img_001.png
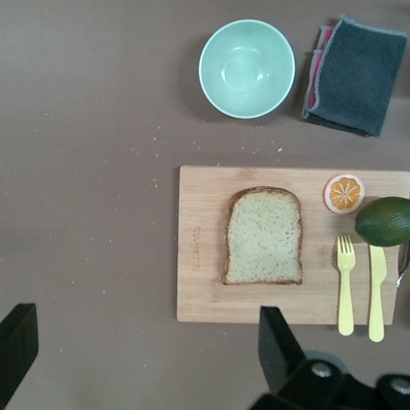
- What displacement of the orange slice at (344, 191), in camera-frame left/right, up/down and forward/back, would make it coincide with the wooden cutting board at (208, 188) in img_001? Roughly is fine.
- 19 cm to the left, 0 cm up and 1 cm forward
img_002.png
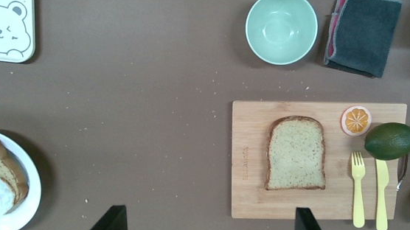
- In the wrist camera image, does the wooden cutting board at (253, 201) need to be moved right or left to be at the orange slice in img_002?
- right
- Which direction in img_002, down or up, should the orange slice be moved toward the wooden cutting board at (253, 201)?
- down
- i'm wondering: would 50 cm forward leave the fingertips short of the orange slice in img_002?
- no
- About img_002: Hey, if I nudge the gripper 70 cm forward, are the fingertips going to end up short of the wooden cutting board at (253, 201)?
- no
